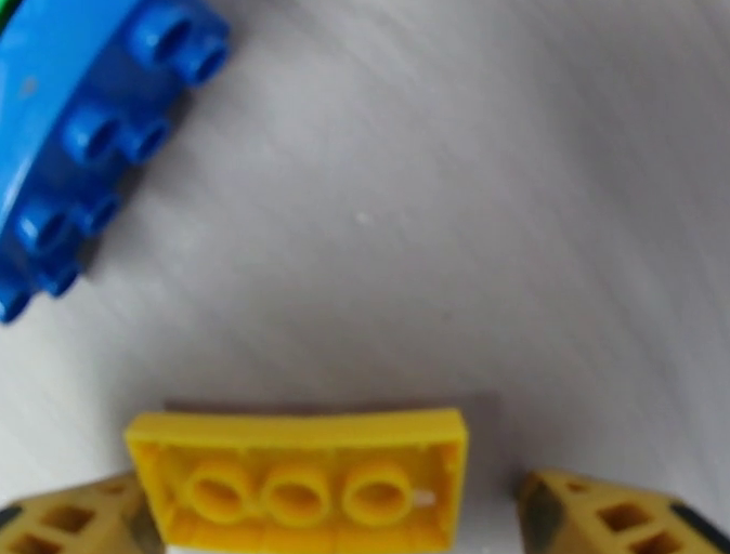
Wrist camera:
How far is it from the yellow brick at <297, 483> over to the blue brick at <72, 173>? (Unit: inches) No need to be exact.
3
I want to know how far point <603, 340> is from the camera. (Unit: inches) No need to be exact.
3
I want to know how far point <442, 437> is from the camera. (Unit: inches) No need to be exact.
3
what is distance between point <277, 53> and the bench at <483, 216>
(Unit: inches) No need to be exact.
2
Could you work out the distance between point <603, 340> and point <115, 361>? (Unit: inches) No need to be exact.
4
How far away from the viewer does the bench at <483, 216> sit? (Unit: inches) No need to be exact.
3
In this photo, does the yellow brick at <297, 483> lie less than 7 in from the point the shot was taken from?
yes
